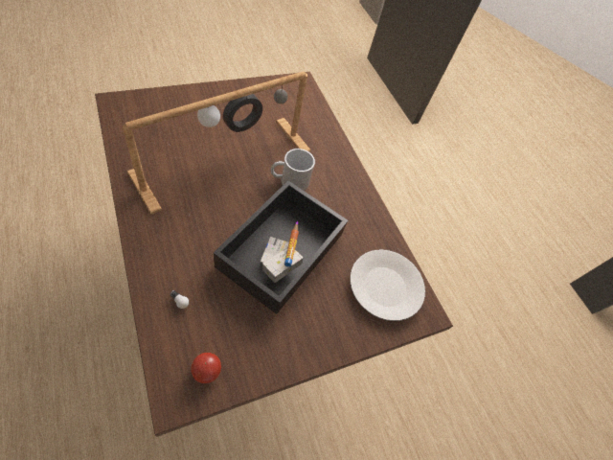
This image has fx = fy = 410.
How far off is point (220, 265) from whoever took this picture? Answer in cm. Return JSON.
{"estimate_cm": 100.0}
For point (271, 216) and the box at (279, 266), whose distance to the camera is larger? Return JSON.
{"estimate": "point (271, 216)"}
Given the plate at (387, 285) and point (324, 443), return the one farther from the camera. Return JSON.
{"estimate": "point (324, 443)"}
